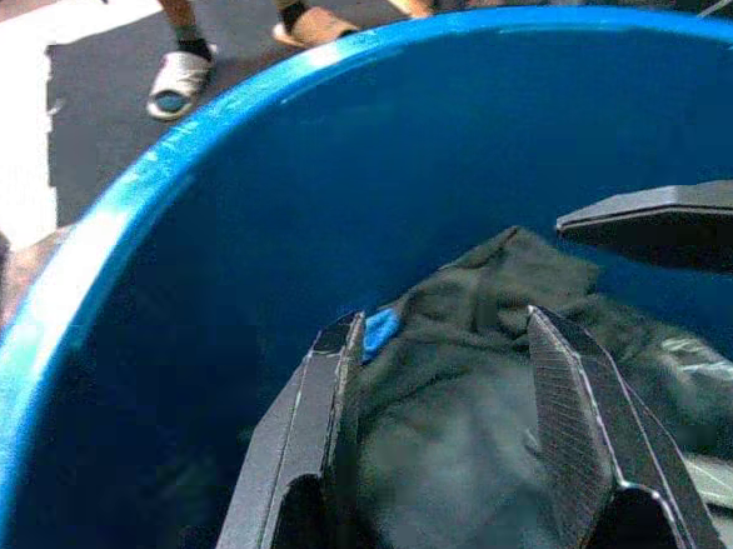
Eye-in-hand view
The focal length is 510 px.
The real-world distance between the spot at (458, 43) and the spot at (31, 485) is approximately 18.5 centimeters.
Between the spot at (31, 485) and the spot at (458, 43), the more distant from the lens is the spot at (458, 43).
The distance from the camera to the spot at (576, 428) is 7.8 centimeters.
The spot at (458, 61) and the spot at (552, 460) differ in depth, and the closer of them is the spot at (552, 460).
